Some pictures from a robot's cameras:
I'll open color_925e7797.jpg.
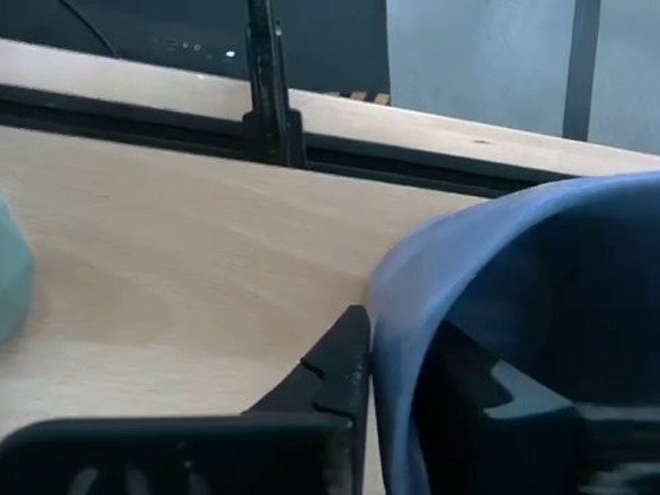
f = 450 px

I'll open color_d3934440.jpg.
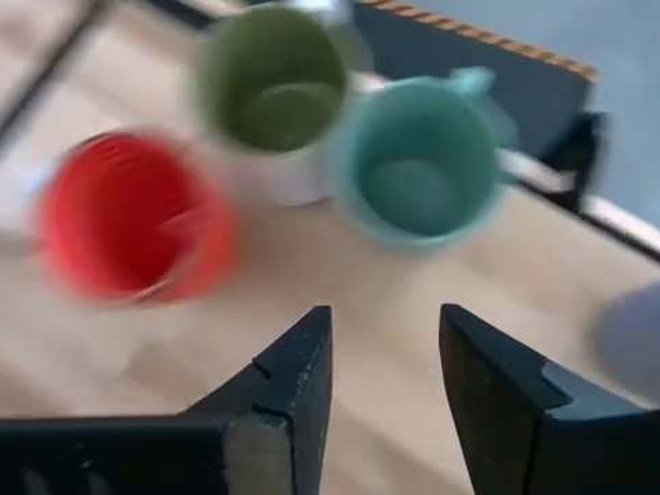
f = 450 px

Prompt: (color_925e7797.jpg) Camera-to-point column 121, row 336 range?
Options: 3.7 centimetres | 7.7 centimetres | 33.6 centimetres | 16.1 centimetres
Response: 16.1 centimetres

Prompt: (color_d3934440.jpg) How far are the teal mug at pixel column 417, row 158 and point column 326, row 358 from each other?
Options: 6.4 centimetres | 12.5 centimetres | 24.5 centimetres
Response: 24.5 centimetres

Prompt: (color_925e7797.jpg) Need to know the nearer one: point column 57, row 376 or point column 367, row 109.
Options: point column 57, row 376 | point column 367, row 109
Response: point column 57, row 376

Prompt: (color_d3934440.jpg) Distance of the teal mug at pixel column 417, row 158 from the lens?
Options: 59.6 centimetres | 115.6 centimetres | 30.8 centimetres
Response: 30.8 centimetres

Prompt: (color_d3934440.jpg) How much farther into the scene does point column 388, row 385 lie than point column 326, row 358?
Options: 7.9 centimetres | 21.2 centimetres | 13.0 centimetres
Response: 21.2 centimetres

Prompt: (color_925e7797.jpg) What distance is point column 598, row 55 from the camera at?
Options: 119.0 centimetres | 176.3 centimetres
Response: 119.0 centimetres

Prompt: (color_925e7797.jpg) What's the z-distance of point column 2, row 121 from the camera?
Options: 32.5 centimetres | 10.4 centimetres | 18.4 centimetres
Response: 18.4 centimetres

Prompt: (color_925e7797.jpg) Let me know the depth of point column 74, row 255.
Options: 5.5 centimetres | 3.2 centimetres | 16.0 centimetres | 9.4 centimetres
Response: 16.0 centimetres

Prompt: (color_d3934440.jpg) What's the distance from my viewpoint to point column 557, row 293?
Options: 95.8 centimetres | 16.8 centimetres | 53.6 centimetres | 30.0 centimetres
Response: 30.0 centimetres

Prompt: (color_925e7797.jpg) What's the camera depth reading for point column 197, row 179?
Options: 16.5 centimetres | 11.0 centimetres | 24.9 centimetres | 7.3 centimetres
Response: 16.5 centimetres

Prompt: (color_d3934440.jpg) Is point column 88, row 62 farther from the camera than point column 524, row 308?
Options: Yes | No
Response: Yes

